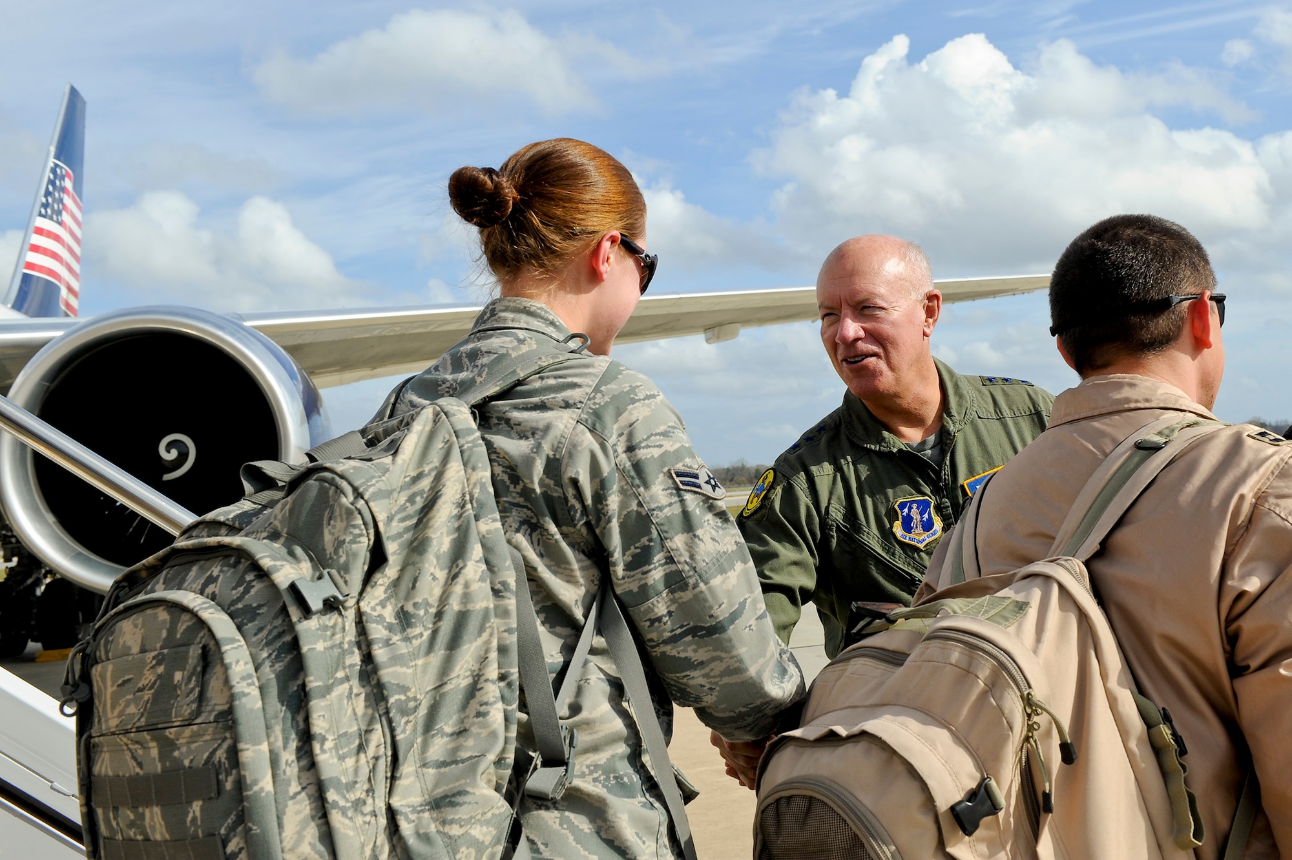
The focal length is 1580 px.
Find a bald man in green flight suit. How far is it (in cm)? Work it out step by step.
Pixel: (876, 452)
Edges: (752, 786), (926, 258)
Apparent span = sqrt((926 - 752)^2 + (786 - 258)^2) = 556 px
Physical span: about 98.3 cm
Distance from the camera = focal length * physical span / apparent span = 1580 * 98.3 / 556 = 279.3 cm
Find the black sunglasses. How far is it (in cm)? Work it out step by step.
Pixel: (1157, 307)
Edges: (1050, 325), (1223, 297)
Apparent span = sqrt((1223 - 1050)^2 + (325 - 297)^2) = 175 px
Physical span: about 21.3 cm
Distance from the camera = focal length * physical span / apparent span = 1580 * 21.3 / 175 = 192.3 cm
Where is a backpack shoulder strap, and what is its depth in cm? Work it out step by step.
Pixel: (1093, 493)
Edges: (943, 581), (1222, 424)
Apparent span = sqrt((1222 - 943)^2 + (581 - 424)^2) = 320 px
Physical span: about 36.1 cm
Distance from the camera = focal length * physical span / apparent span = 1580 * 36.1 / 320 = 178.2 cm
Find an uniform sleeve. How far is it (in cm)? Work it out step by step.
Pixel: (677, 562)
Edges: (597, 386), (760, 738)
Apparent span = sqrt((760 - 597)^2 + (738 - 386)^2) = 388 px
Physical span: about 44.4 cm
Distance from the camera = focal length * physical span / apparent span = 1580 * 44.4 / 388 = 180.8 cm
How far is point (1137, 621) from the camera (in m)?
1.70
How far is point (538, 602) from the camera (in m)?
1.78
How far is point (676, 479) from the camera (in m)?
1.81
